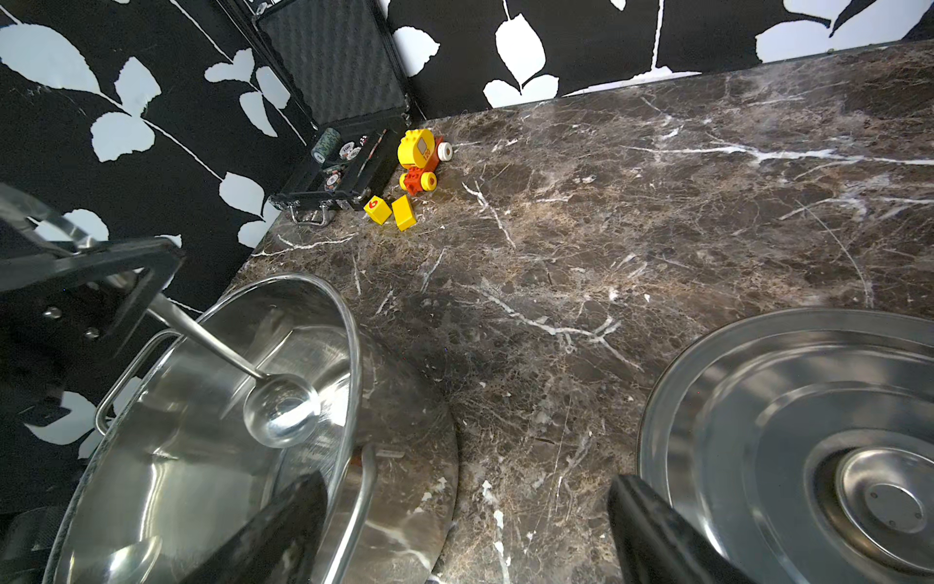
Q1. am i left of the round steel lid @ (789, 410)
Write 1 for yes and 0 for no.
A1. 1

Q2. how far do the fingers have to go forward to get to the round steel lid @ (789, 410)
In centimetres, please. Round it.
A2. Still 11 centimetres.

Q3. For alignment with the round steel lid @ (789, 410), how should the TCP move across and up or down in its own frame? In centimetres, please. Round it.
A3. Move the gripper 23 centimetres right and 8 centimetres down.

